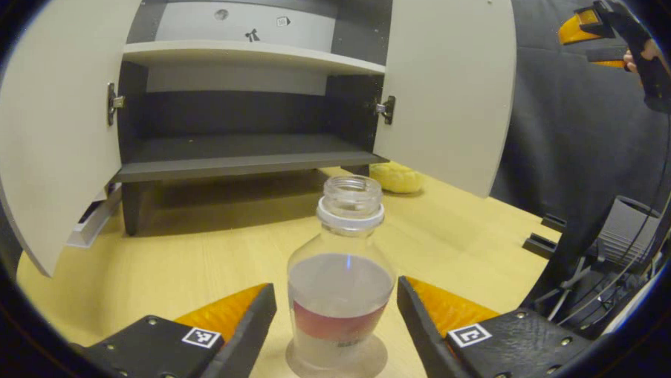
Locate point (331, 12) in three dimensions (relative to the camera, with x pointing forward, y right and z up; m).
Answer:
(0.518, -0.009, 0.586)

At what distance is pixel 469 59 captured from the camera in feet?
0.907

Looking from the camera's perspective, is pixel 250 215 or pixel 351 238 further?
pixel 250 215

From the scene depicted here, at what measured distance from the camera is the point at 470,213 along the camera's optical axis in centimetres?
52.3

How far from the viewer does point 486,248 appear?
14.92 inches

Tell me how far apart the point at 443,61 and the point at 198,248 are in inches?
20.72

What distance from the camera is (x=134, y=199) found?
0.966ft

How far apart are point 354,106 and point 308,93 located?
0.157 meters

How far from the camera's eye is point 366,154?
0.471 metres

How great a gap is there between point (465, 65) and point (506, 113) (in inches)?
4.43

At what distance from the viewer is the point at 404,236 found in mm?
411

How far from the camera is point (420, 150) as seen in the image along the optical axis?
396 millimetres

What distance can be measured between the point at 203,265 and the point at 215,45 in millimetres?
345

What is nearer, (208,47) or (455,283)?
(208,47)

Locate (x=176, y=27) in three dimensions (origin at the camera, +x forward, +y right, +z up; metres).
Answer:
(0.347, -0.391, 0.434)

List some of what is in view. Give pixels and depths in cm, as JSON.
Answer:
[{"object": "wooden table", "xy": [211, 267], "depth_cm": 27.9}, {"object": "cabinet", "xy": [247, 50], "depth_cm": 26.9}]

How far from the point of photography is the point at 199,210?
40.3cm
